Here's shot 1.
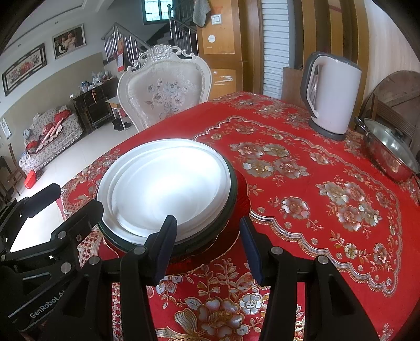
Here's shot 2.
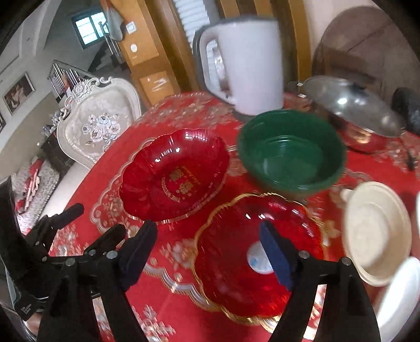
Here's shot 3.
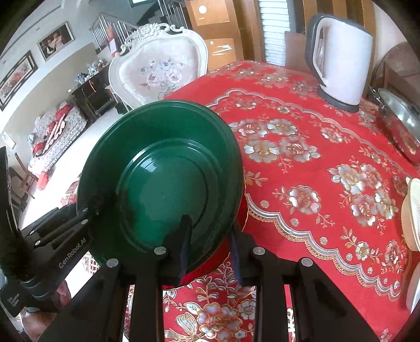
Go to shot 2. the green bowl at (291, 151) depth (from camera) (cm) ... 27.6
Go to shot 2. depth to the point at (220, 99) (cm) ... 34.3
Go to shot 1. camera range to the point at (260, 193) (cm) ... 25.5
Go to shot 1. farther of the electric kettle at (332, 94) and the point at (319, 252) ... electric kettle at (332, 94)
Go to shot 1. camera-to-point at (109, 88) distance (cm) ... 238.4
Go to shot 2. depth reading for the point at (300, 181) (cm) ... 23.5
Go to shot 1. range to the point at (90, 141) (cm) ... 217.4
